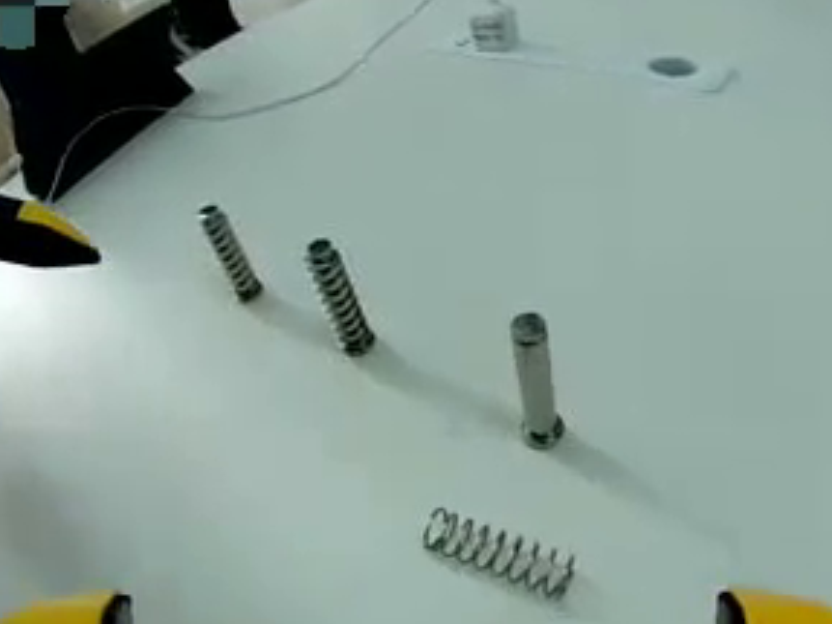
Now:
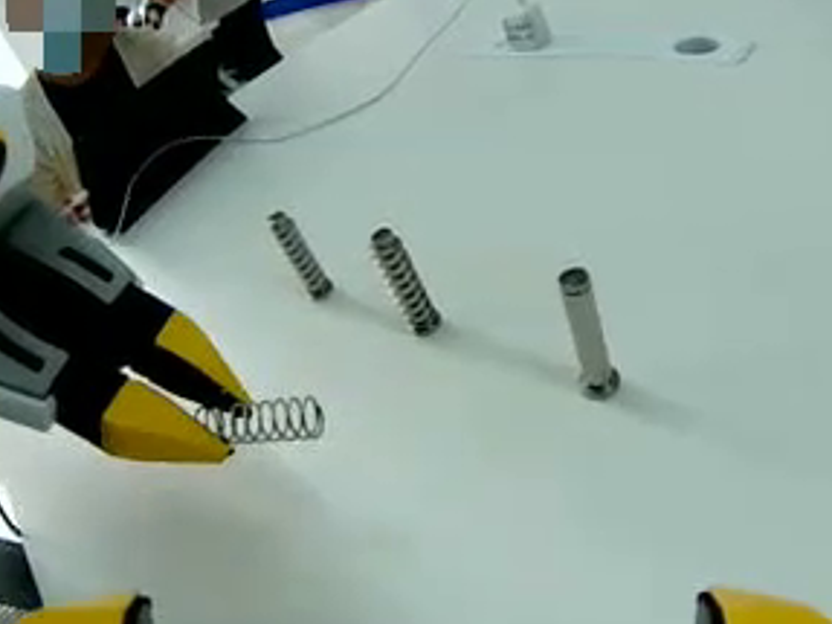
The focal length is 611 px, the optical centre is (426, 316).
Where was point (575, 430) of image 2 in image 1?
[511, 478]
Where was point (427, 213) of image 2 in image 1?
[369, 218]
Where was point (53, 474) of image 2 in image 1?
out of view
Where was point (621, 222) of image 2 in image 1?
[577, 251]
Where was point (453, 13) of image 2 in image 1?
[419, 4]
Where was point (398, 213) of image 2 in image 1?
[338, 218]
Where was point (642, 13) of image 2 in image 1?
[615, 26]
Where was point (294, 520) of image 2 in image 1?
[205, 547]
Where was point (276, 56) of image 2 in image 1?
[235, 27]
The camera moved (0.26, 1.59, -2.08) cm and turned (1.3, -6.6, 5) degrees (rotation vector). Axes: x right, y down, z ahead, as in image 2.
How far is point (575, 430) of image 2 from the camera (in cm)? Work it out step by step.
Same point in image 1: (511, 478)
Lens distortion: small
With the camera's turn undone = (511, 478) rotated by (-1.3, 6.6, -5) degrees = (600, 486)
Shift in y = 486 − 430 = 56 px
Pixels from centre = 486 − 316 = 170 px
Depth = (focal length × move down − pixels from centre × move ahead) / shift = (611 × 1.59 − 170 × (-2.08)) / 56 = (971.49 − (-353.6)) / 56 = 1325.09 / 56 = 23.7 cm
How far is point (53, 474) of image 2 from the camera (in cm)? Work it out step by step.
Same point in image 1: out of view, so can't triangulate
Depth by eye ≈ 33.6 cm
